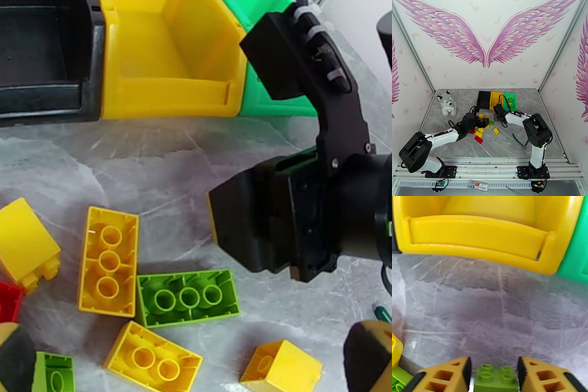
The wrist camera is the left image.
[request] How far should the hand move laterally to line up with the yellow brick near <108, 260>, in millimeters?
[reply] left: 52 millimeters
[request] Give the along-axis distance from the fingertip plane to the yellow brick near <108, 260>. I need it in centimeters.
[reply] 10.4 centimeters
